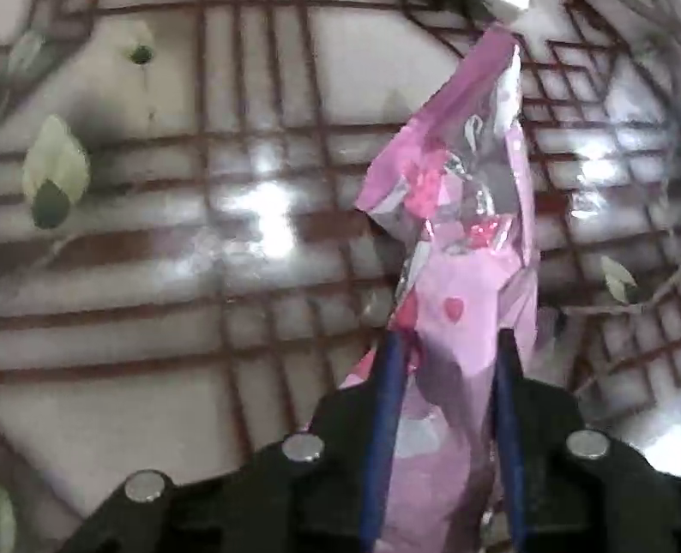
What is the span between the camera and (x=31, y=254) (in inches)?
5.97

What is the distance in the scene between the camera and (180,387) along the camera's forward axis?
0.15 metres

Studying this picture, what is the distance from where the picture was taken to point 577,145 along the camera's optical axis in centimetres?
20.8

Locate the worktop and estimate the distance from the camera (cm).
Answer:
(182,207), 16.7 cm

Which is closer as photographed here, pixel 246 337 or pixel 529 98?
pixel 246 337

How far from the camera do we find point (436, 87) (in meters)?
0.20

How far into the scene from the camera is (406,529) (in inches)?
4.18

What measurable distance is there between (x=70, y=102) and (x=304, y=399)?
0.13 metres

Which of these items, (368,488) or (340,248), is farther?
(340,248)

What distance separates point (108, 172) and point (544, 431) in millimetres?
153

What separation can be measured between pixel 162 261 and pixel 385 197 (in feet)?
0.25

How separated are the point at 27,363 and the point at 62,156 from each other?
7.0 cm

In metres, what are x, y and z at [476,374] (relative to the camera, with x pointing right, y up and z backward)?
(0.029, -0.022, -0.113)

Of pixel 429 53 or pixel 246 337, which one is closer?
pixel 246 337

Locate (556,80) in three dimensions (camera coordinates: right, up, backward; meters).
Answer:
(0.098, 0.091, -0.218)

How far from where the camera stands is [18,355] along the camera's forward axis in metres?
0.14

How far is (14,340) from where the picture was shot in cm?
14.3

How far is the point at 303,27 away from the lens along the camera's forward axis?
0.651ft
